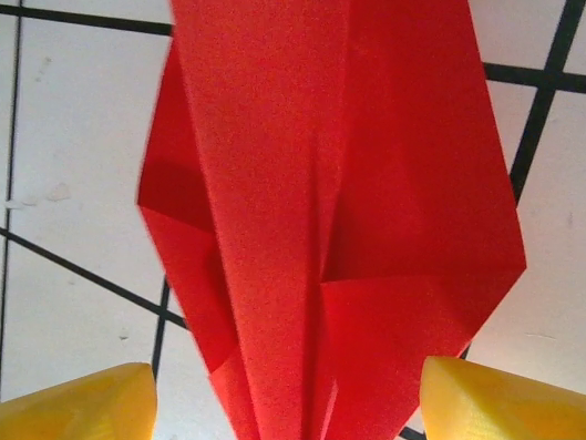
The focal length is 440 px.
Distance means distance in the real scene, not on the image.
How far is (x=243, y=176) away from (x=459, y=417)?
0.190 feet

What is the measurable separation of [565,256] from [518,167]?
23 mm

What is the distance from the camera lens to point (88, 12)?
0.163m

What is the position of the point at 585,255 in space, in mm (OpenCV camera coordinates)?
(68, 8, 103)

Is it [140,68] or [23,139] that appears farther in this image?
[23,139]

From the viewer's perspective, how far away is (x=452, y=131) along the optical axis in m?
0.096

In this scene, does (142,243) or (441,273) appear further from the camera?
(142,243)

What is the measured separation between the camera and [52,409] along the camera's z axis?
7.0 centimetres

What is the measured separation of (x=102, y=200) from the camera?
171 mm

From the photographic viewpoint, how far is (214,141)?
82mm

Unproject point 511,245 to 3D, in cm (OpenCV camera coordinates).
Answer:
(4.5, 0.5, 9.1)

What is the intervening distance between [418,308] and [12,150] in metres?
0.189

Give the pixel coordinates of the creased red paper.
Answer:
[331,152]

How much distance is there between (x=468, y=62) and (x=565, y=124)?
1.11 inches

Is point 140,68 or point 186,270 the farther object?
point 140,68

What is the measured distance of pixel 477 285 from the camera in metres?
0.094

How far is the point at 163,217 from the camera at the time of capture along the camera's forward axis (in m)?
0.094

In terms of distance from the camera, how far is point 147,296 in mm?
166
